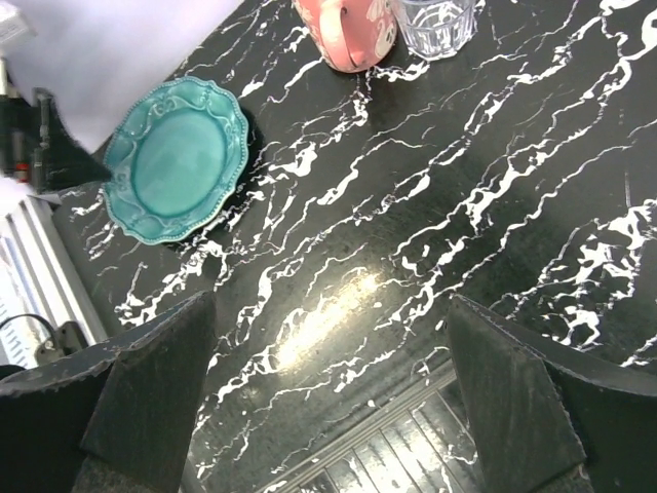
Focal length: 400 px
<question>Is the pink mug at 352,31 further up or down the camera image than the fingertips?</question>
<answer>In the camera image, the pink mug at 352,31 appears further up.</answer>
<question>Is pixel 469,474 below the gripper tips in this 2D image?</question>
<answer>Yes.</answer>
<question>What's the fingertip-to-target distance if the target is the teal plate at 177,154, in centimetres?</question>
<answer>My estimate: 41.4 centimetres.</answer>
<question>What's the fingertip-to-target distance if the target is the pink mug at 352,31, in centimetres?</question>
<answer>My estimate: 30.9 centimetres.</answer>
